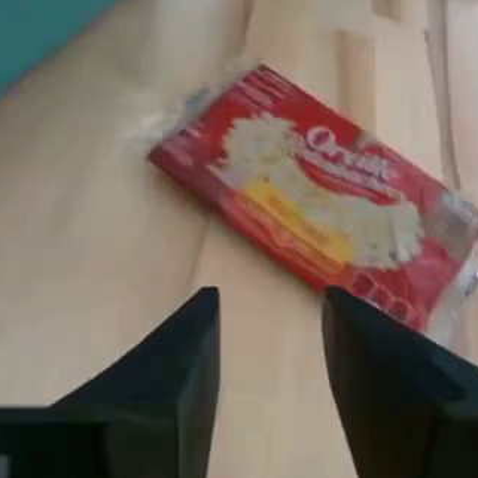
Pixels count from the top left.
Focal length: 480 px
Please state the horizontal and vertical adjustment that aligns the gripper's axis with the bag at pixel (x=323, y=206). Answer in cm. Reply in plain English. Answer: In the gripper's own frame, pointing the fingers straight at the bag at pixel (x=323, y=206) calls for a shift of 3.6cm to the right and 2.2cm down.
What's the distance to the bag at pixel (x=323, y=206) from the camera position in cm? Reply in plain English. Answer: The range from the camera to the bag at pixel (x=323, y=206) is 24.3cm.
